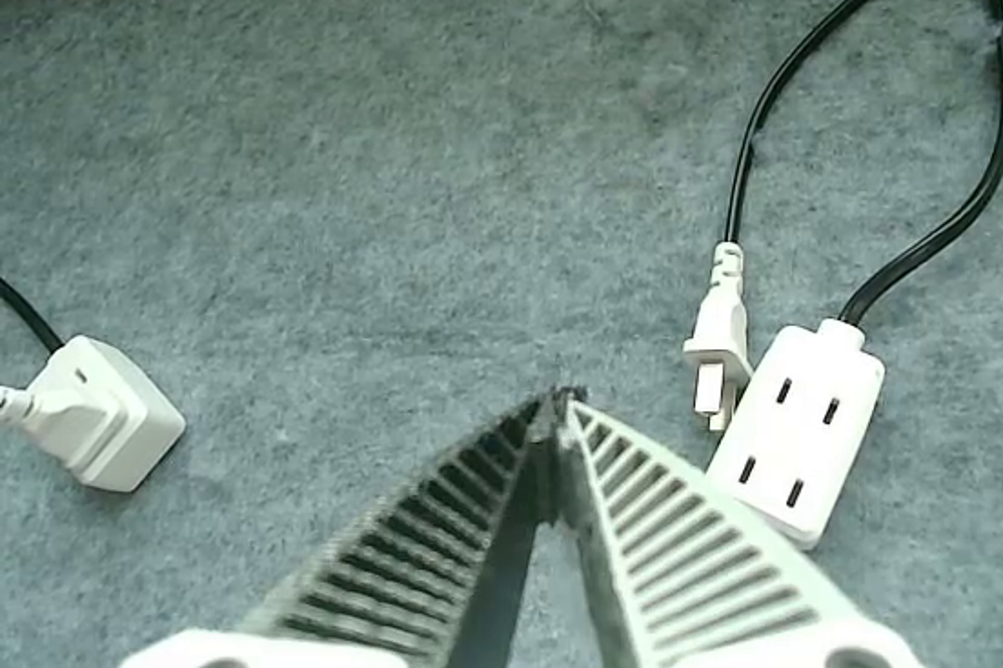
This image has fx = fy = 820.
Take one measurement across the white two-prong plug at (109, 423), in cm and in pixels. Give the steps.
True size ≈ 4.8 cm
Edge pixels: (40, 371), (157, 459)
Apparent size = √((157 − 40)² + (459 − 371)²) = 146 px
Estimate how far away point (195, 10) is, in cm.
34.2
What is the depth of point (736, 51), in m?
0.266
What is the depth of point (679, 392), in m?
0.228
